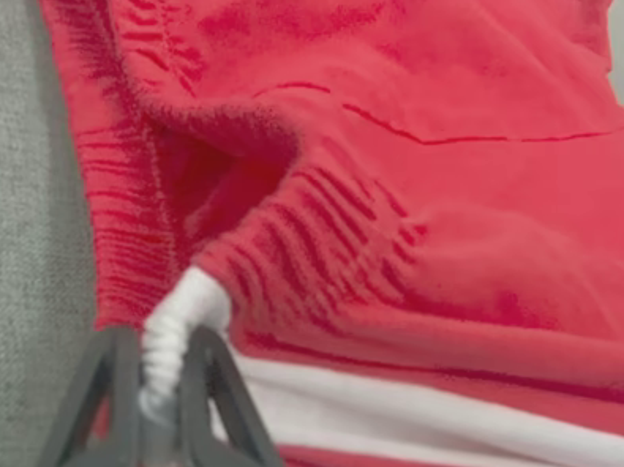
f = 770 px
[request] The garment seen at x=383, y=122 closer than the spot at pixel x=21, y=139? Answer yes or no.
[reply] no
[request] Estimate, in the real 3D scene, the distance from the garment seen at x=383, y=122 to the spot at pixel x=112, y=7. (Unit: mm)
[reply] Roughly 80 mm in a straight line.
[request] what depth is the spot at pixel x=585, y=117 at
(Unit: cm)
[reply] Roughly 29.0 cm from the viewpoint.
